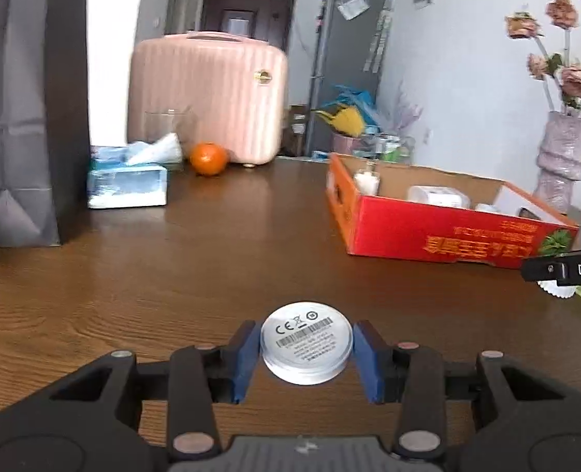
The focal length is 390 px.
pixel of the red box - <445, 225>
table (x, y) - <187, 263>
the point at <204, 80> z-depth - 0.641 metres
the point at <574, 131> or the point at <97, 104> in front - the point at <574, 131>
